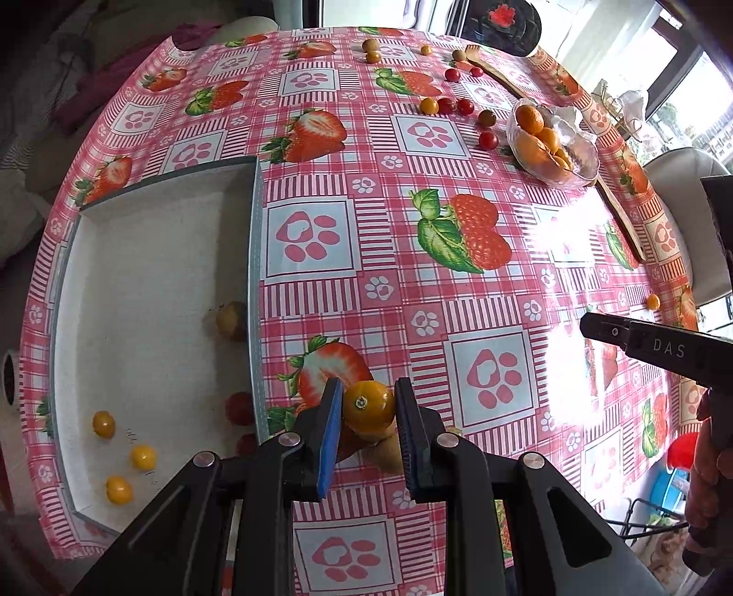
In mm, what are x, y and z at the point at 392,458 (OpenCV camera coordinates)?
(14, 85, 149)

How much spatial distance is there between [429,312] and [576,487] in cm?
21.9

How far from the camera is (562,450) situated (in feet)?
0.586

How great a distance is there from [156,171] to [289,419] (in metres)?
0.284

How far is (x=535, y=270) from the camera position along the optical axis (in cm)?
21.7

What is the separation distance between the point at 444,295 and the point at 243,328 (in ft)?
0.457

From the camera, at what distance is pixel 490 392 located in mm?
187

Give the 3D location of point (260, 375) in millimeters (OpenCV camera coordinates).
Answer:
(-69, 39, 167)

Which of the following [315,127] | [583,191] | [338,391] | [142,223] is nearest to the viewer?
[338,391]

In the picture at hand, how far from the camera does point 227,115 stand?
0.773 ft

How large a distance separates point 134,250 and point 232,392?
160mm

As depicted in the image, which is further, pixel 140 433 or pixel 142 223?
pixel 142 223

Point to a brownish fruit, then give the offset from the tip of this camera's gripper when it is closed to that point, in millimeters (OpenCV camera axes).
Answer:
(232, 320), offset (-82, -30, 26)

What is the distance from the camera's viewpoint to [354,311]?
0.193 meters

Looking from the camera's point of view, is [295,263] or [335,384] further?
[295,263]

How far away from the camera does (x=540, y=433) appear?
181 mm

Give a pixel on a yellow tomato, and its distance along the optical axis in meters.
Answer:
(369,407), 0.107 meters

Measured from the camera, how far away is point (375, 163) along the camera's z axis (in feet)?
0.750

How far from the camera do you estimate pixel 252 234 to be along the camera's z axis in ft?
0.554
